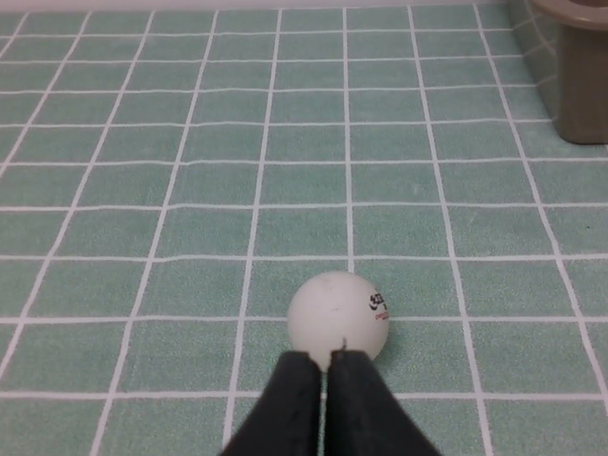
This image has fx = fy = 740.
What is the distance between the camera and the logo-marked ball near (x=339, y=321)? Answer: 26.8 cm.
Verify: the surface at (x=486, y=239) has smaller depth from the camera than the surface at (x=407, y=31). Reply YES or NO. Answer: YES
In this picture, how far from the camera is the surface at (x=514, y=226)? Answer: Depth: 34.4 cm.
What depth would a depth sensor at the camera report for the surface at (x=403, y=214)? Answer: Depth: 35.4 cm.
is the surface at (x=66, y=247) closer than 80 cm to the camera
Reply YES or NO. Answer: YES
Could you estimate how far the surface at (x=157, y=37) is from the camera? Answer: It's 50.7 cm away.
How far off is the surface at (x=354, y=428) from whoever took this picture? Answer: Estimated at 8.9 cm.
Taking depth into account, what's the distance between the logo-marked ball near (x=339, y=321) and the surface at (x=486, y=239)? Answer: The distance is about 10.5 cm.
